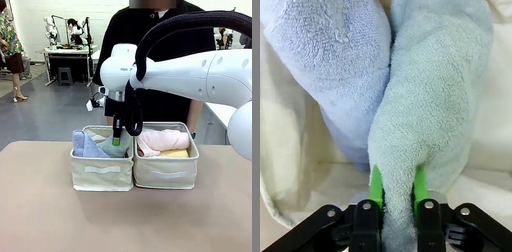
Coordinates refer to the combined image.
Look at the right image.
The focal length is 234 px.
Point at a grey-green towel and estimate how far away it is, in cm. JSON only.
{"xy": [435, 106], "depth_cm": 13.6}
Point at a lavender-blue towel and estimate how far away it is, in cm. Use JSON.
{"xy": [330, 48], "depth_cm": 13.4}
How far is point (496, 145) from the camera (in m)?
0.267
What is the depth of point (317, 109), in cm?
26.3
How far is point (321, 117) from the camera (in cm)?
27.1
